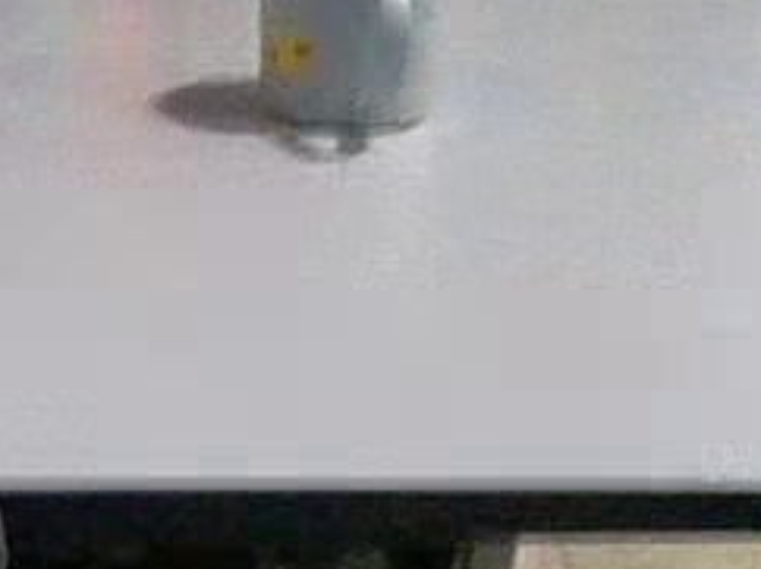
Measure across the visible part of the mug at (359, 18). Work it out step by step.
Physical span ≈ 7.2 cm
Edges: (262, 18), (438, 18)
Span in the image = 438 − 262 = 176 px
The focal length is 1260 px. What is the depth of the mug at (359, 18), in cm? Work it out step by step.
Distance = focal length × physical span ÷ span in the image = 1260 × 7.2 ÷ 176 = 51.5 cm
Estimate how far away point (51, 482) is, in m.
0.285
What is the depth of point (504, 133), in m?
0.529
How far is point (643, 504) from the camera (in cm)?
29.7
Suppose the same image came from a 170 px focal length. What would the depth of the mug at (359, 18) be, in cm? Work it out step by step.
Distance = focal length × physical span ÷ span in the image = 170 × 7.2 ÷ 176 = 7.0 cm
